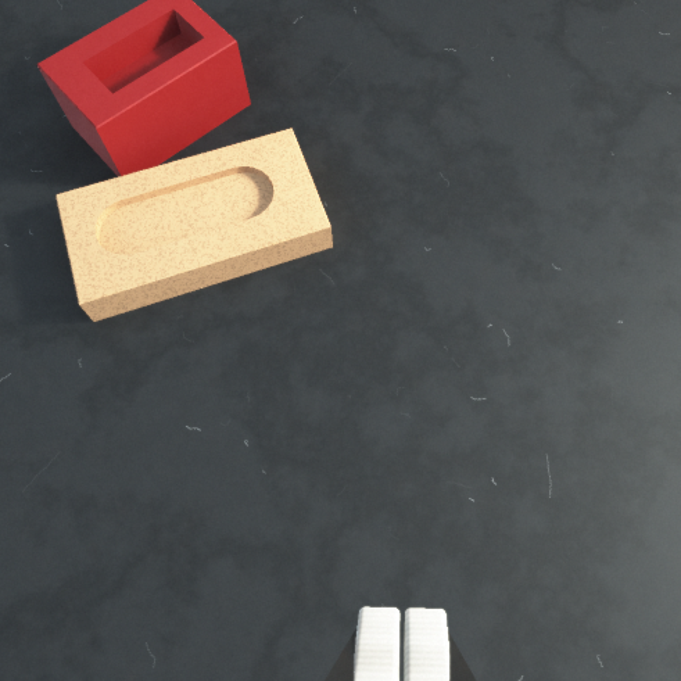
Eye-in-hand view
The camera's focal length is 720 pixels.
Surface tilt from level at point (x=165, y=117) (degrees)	90
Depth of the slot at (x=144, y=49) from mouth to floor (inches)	0.5
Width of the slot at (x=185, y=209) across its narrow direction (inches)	0.9
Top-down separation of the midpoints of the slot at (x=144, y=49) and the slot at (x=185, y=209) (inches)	2.3
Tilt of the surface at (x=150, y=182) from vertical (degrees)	89
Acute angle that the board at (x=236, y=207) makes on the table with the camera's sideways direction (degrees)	19
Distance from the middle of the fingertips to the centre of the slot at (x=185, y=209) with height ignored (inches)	6.3
